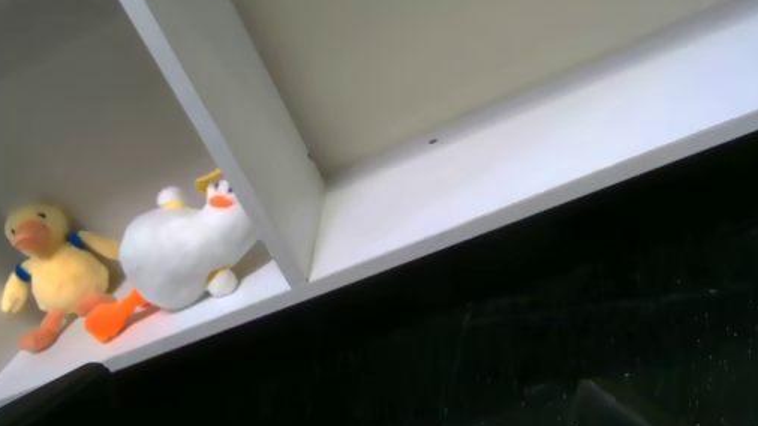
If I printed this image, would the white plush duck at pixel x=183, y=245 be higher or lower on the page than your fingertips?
higher
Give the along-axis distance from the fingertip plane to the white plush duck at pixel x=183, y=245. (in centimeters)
22.3cm
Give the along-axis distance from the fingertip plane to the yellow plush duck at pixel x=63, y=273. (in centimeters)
29.2cm
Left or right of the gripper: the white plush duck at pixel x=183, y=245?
left
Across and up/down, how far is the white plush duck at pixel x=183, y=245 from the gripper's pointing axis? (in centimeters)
12.2cm to the left, 10.2cm down
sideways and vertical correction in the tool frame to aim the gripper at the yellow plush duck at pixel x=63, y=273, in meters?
0.265m to the left, 0.174m down
